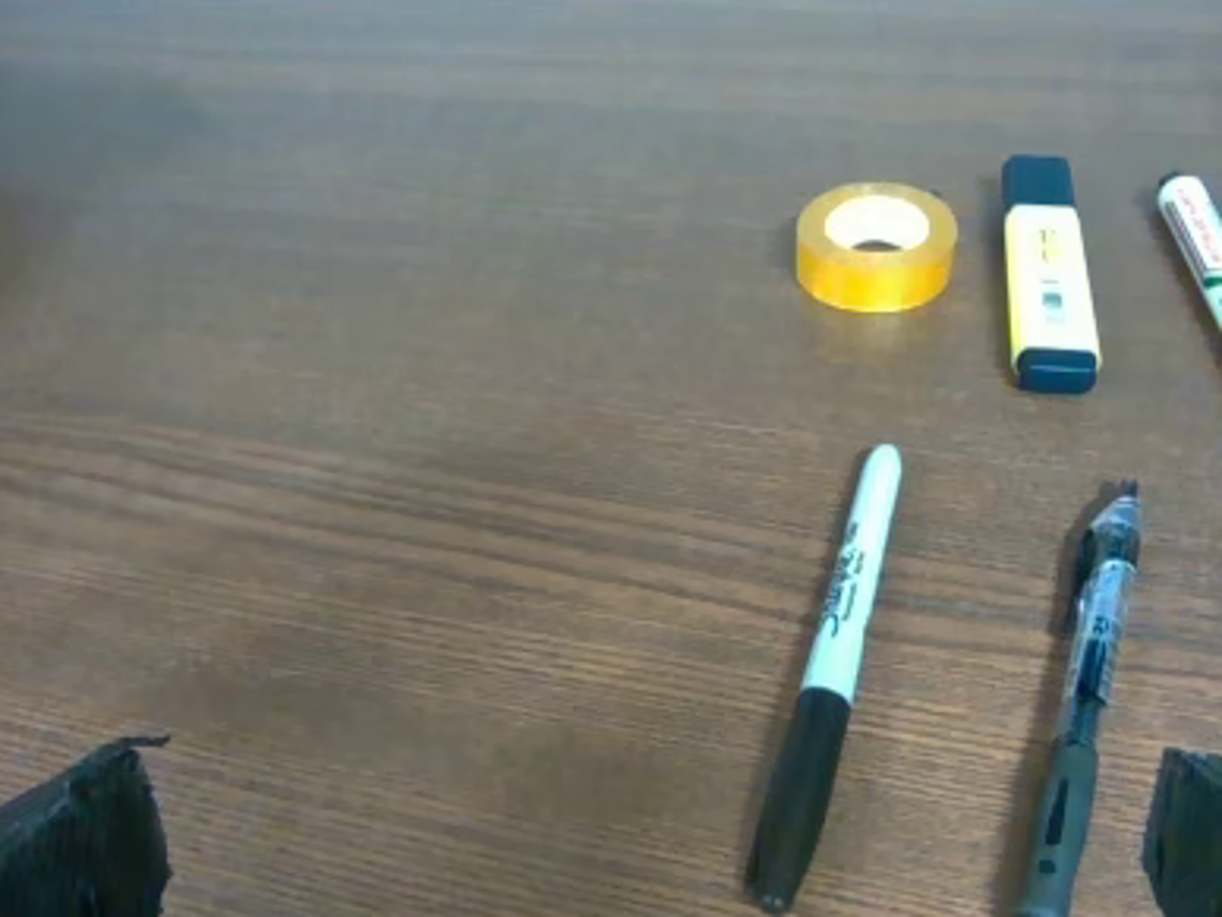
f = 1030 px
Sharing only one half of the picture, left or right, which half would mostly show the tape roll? right
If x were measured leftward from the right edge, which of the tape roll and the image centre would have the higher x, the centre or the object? the centre
